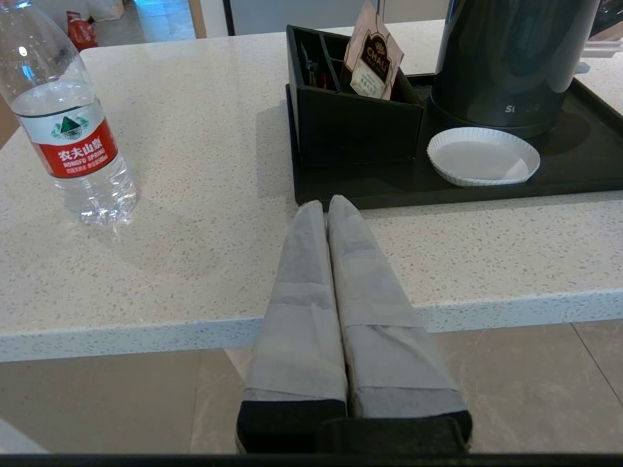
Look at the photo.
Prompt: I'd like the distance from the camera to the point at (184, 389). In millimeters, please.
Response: 1057 mm

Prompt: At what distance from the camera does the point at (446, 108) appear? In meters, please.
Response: 0.482 m

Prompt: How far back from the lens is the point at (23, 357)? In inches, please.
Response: 12.7 in

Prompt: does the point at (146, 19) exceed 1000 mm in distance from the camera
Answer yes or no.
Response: Yes

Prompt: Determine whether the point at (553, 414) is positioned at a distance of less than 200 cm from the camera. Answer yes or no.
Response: Yes

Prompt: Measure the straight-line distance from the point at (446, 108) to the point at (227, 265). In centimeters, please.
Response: 31.0 cm

